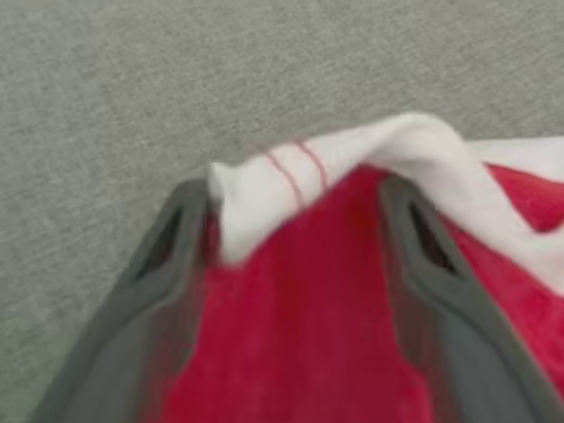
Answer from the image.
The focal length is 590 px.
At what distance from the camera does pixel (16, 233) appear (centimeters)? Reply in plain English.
In camera coordinates, pixel (16, 233) has a depth of 12.9 centimeters.
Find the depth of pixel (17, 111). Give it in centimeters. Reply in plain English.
The estimated depth of pixel (17, 111) from the camera is 14.3 centimeters.
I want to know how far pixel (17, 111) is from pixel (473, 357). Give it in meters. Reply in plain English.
A straight line from pixel (17, 111) to pixel (473, 357) would be 0.120 meters long.
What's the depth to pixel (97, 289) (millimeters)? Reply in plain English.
The depth of pixel (97, 289) is 126 millimeters.
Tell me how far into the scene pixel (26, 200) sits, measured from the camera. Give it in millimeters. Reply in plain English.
Pixel (26, 200) is at a depth of 133 millimeters.
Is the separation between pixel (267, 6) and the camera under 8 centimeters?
no
